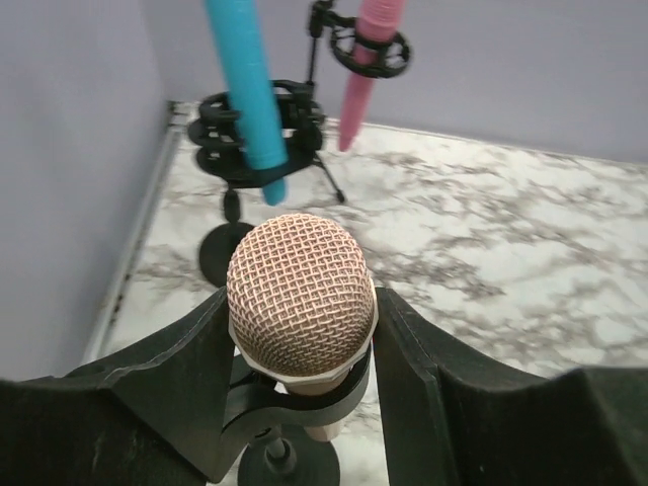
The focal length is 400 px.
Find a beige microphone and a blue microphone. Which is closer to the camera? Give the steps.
Beige microphone: at (300, 286), depth ≈ 12.3 cm
Blue microphone: at (233, 17), depth ≈ 25.6 cm
Depths: 12.3 < 25.6
Closer to the camera: beige microphone
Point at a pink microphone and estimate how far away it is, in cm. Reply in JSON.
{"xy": [379, 19], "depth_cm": 41.0}
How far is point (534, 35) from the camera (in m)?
0.610
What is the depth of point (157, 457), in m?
0.075
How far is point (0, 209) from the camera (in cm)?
35.3
